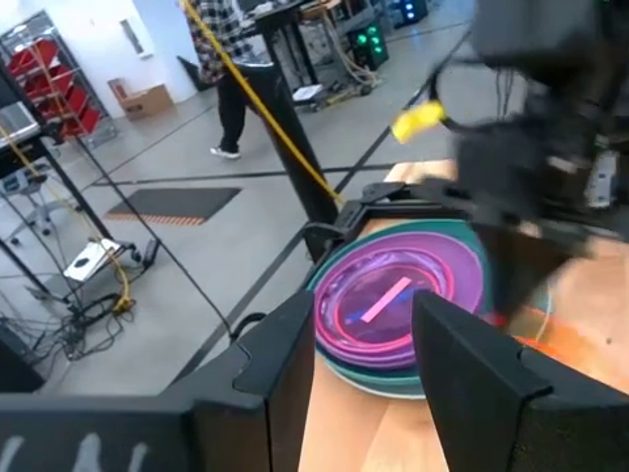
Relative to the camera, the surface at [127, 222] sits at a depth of 12 feet.
